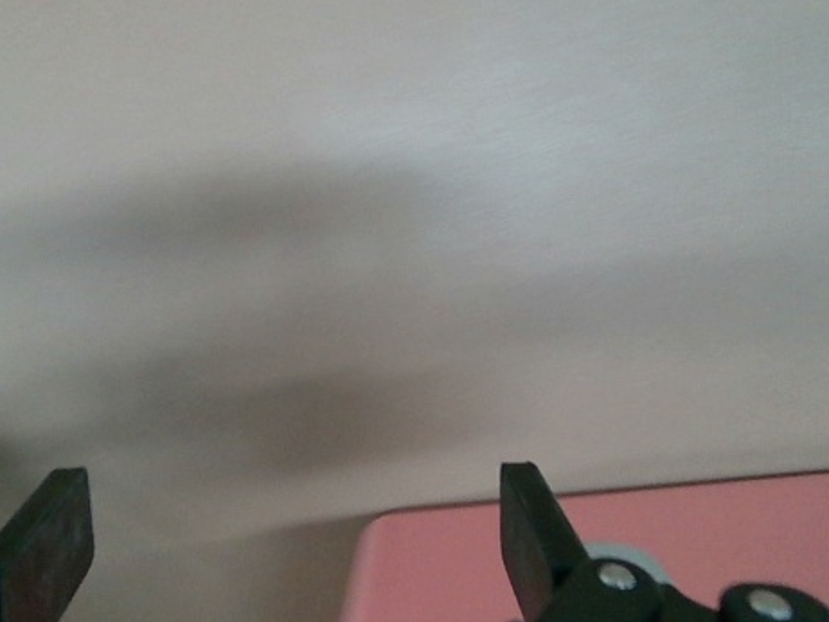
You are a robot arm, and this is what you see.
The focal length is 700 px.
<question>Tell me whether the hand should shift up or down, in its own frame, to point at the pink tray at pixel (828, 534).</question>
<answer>down</answer>
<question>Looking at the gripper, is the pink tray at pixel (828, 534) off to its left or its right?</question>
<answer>right</answer>
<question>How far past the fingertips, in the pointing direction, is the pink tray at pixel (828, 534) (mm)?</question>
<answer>~48 millimeters</answer>
